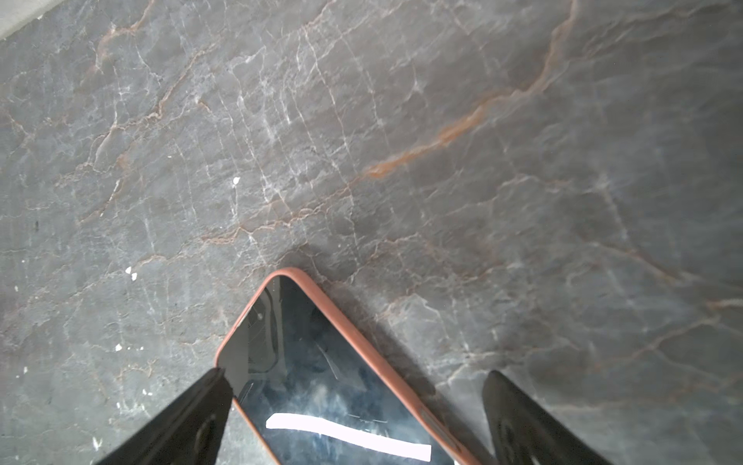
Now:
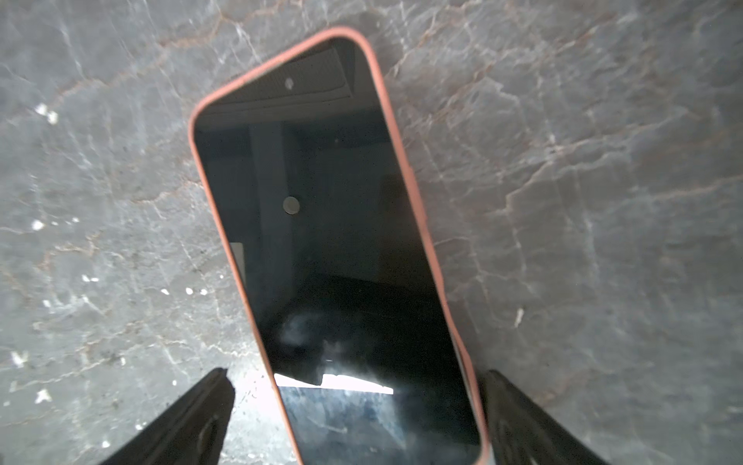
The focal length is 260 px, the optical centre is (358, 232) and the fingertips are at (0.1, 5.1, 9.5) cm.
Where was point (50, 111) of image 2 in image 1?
[133, 272]
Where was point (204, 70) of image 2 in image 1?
[227, 260]
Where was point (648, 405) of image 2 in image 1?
out of view
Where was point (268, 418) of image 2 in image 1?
out of view
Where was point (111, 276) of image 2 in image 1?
[160, 393]
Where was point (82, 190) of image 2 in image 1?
[147, 328]
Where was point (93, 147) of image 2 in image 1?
[156, 300]
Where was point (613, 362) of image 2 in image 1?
out of view
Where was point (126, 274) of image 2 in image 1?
[170, 394]
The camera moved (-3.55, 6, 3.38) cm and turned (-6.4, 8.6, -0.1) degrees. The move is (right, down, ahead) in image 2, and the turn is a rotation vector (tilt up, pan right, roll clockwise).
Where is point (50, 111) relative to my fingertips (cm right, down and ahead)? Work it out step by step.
Match in image 1: (133, 272)
Lens distortion: small, but non-square pixels can throw off triangulation
Depth by eye ≈ 12.2 cm
Right of the camera ≈ -14.4 cm
Down from the camera ≈ -5.3 cm
Offset = (right, down, depth) - fingertips = (-14.4, -5.3, 12.2) - (0.1, 5.1, 9.5) = (-14.5, -10.4, 2.7) cm
Between the fingers? no
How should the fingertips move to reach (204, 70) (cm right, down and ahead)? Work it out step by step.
Match in image 1: (227, 260)
Lens distortion: small, but non-square pixels can throw off triangulation
Depth by eye ≈ 10.6 cm
Right of the camera ≈ -6.3 cm
Down from the camera ≈ -6.2 cm
Offset = (right, down, depth) - fingertips = (-6.3, -6.2, 10.6) - (0.1, 5.1, 9.5) = (-6.4, -11.3, 1.1) cm
Between the fingers? no
